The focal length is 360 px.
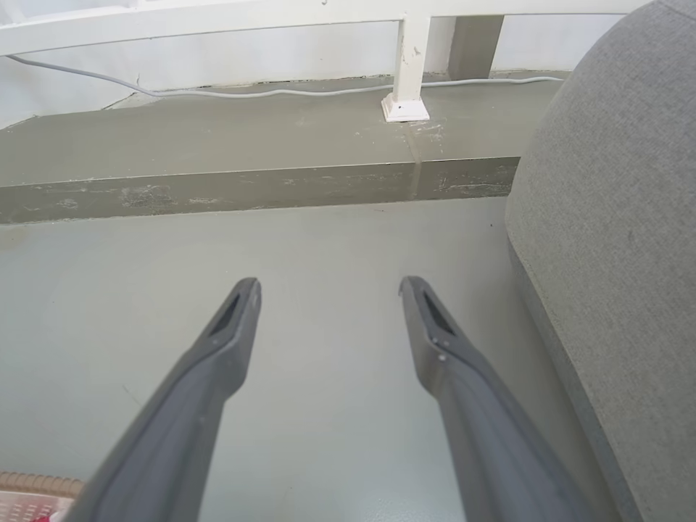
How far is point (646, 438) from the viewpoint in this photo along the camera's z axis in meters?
0.217

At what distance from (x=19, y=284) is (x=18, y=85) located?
43.2cm

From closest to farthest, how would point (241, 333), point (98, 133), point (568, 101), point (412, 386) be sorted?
point (241, 333) < point (568, 101) < point (412, 386) < point (98, 133)

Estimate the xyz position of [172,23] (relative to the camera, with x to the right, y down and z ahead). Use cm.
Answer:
(-24.3, -32.9, 46.4)

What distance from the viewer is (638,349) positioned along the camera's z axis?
0.219 meters

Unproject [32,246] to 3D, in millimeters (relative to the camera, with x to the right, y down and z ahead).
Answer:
(-500, -24, 514)

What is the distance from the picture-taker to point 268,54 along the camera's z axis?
2.392ft

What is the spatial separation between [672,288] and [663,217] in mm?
38

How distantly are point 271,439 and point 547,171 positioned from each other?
0.347 metres

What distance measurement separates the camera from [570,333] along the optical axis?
0.288 metres

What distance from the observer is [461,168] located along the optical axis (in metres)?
0.533

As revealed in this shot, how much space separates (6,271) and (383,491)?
0.599 metres

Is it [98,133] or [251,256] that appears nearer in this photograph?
[251,256]

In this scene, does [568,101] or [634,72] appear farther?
[568,101]

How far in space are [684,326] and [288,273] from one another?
0.383m

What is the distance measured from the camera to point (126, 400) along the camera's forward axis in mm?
365

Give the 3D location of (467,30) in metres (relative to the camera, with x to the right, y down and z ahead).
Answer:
(0.222, -0.432, 0.677)

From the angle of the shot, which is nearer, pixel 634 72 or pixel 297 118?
pixel 634 72

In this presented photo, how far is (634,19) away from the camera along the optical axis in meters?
0.246

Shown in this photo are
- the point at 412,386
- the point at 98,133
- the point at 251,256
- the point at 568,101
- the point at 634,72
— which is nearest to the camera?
the point at 634,72

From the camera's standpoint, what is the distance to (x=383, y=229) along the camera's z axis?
1.737 feet

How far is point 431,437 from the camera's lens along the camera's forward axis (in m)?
0.346

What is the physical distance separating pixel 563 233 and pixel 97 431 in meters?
0.472
